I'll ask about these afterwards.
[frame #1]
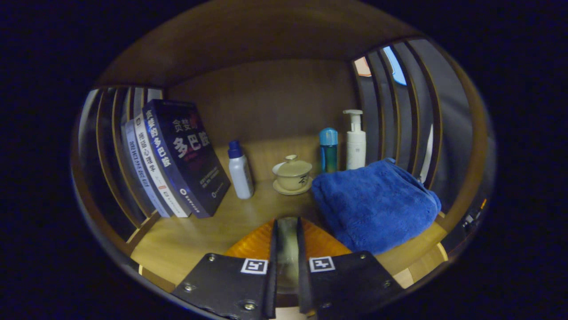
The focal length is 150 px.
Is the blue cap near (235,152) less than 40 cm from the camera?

yes

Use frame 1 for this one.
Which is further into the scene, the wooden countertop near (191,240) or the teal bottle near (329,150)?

The teal bottle is farther.

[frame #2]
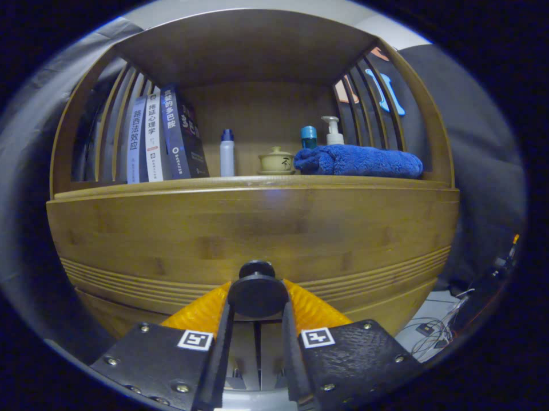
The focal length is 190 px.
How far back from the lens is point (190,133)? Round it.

36 cm, roughly.

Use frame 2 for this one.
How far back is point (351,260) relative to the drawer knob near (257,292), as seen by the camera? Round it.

Approximately 4 cm.

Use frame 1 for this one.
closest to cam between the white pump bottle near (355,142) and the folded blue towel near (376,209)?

The folded blue towel is nearer.

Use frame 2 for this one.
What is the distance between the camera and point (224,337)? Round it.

Close to 6 cm.

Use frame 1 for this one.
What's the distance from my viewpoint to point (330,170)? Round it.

Close to 29 cm.

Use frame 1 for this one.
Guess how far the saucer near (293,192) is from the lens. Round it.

I'd estimate 28 cm.

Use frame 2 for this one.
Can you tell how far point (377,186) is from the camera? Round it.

About 14 cm.

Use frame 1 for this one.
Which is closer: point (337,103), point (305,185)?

That would be point (305,185).

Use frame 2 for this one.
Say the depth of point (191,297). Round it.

13 cm, roughly.

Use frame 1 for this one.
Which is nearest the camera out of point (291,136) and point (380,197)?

Point (380,197), I think.

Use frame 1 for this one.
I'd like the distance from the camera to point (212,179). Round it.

29 cm, roughly.

